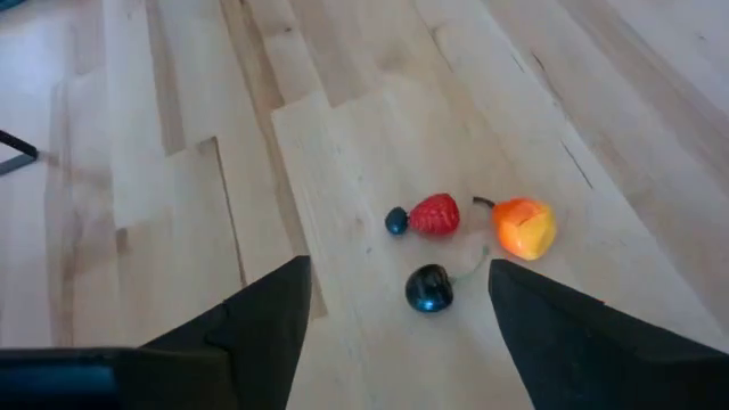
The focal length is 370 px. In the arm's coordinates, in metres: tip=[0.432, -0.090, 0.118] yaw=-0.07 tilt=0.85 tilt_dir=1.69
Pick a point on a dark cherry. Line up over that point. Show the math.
Dark cherry: pixel (429, 288)
Spot straight below the gripper: (425, 330)
Gap right in the picture ≈ 0.005 m
Gap up in the picture ≈ 0.016 m
Picture right, in the arm's axes = (cos(yaw), sin(yaw)) = (cos(-0.07), sin(-0.07)) = (0.998, -0.070)
Picture up, in the arm's axes = (-sin(yaw), cos(yaw)) = (0.070, 0.998)
Move = gap right · picture right + gap up · picture up = 0.005 · (0.998, -0.070) + 0.016 · (0.070, 0.998) = (0.006, 0.016) m
Goal = tip + move = (0.432, -0.090) + (0.006, 0.016) = (0.438, -0.074) m
Length of the move = √(0.006² + 0.016²) = 0.017 m
Lined up already (within 0.02 m)? 0.017 < 0.02, so yes
